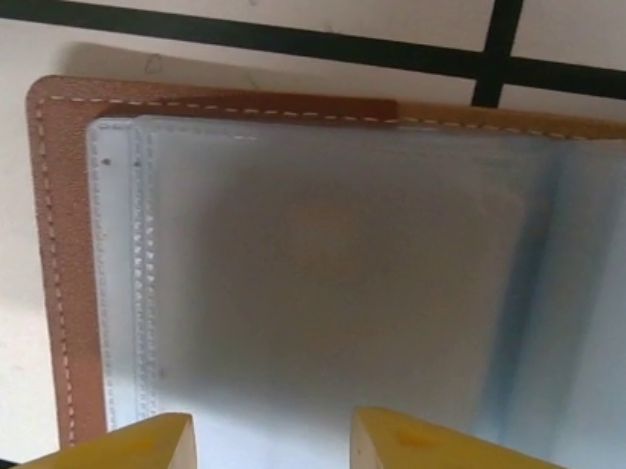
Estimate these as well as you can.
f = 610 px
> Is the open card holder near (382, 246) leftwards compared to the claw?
no
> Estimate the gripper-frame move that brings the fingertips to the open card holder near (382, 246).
right 1.8 cm, then up 2.5 cm, then forward 1.9 cm
